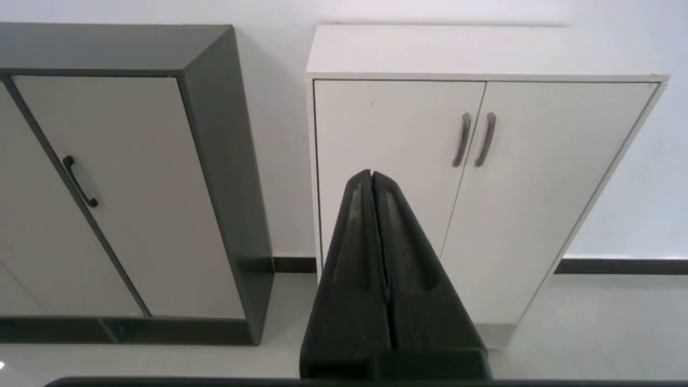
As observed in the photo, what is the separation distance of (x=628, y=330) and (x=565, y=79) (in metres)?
0.887

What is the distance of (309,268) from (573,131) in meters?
0.799

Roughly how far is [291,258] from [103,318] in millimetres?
493

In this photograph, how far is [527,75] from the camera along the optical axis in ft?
1.536

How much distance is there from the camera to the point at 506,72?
0.470 meters

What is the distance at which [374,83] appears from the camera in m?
0.478

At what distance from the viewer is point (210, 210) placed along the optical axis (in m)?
0.627

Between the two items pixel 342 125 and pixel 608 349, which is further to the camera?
pixel 608 349

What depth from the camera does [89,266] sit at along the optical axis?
74.2 centimetres

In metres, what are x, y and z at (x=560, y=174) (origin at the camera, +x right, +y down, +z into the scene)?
(0.350, -0.037, 0.561)

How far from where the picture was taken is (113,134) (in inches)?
21.28

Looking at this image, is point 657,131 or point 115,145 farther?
point 657,131

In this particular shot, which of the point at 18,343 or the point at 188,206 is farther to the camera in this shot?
the point at 18,343

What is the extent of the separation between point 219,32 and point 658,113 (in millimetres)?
953

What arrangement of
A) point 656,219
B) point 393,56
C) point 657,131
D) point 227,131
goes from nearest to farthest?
point 393,56, point 227,131, point 657,131, point 656,219

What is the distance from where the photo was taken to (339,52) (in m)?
0.541

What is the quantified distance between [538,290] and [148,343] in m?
0.957

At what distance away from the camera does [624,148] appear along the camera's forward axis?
52.3cm

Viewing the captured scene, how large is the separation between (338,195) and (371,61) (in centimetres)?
21.6

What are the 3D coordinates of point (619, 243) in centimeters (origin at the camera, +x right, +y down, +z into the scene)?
(85.4, 13.8, 107.7)

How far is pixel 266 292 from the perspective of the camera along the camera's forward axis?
100.3 centimetres

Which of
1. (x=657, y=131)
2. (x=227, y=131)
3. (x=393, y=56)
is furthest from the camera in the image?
(x=657, y=131)

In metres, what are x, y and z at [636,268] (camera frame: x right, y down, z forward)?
(0.945, 0.222, 1.122)
